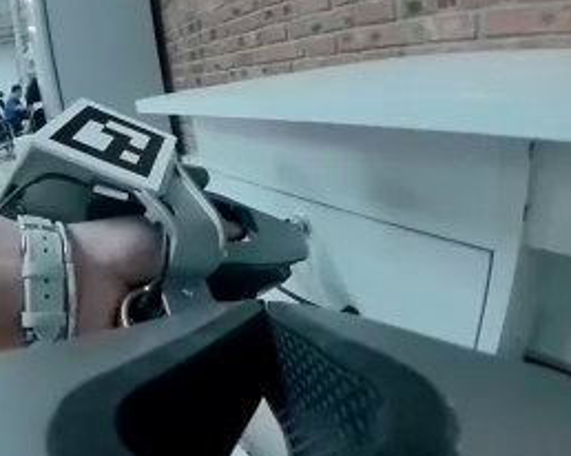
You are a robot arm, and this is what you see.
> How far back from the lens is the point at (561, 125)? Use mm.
74
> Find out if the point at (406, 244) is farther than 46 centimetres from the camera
no
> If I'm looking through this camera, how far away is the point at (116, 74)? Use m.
1.298
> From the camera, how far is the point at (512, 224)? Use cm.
15.4
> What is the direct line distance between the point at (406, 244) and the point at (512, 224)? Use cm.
6.9
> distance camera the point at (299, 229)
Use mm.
257
